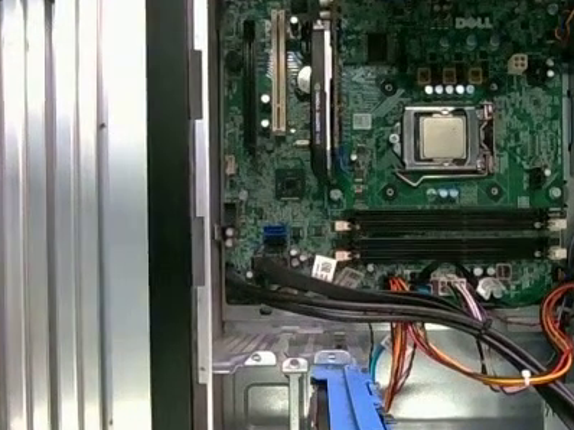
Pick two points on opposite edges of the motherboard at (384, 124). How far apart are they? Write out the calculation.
True size ≈ 24.6 cm
Edge pixels: (223, 126), (563, 123)
Size in the image = √((563 - 223)² + (126 - 123)²) = 340 px
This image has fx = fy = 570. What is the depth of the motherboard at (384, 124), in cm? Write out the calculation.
Distance = focal length × true size / size in the image = 570 × 24.6 / 340 = 41.2 cm
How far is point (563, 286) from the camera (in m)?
0.382
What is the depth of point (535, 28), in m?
0.409
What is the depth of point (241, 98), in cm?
41.2
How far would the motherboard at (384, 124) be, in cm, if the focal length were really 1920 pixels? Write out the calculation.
Distance = focal length × true size / size in the image = 1920 × 24.6 / 340 = 138.9 cm
